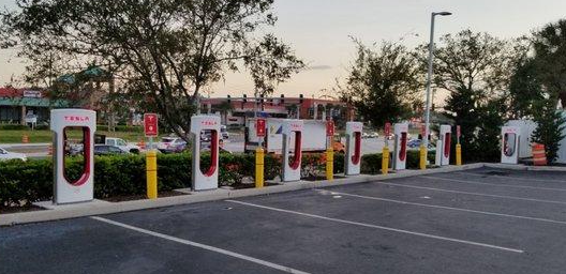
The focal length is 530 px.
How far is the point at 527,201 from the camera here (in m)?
13.4

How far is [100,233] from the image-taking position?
823 centimetres

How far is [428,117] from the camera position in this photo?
24.5 meters

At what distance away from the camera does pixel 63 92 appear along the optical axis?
15.2 meters

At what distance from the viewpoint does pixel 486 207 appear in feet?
40.5

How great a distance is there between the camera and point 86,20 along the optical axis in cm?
1447

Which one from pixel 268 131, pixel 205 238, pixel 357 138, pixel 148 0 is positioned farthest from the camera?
pixel 268 131

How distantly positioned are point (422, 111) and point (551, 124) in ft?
31.8

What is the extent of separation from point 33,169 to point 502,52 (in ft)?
112

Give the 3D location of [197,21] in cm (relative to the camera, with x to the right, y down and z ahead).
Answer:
(-254, -344, 1607)

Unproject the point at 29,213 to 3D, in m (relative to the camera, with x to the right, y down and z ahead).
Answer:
(-4.24, 1.28, 9.00)

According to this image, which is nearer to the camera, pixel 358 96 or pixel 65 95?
pixel 65 95

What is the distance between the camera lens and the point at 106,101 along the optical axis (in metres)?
16.5

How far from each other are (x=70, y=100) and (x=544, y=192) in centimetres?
1396

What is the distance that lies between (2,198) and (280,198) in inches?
229

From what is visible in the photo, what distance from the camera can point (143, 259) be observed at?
267 inches

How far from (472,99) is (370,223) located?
743 inches

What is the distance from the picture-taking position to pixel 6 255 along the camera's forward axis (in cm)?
682

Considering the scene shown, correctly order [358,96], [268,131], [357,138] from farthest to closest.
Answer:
[268,131]
[358,96]
[357,138]

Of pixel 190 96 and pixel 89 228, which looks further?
pixel 190 96

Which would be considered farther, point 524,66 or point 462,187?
point 524,66

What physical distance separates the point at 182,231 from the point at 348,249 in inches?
106

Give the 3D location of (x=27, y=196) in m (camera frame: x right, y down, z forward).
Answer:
(-4.74, 1.10, 9.98)
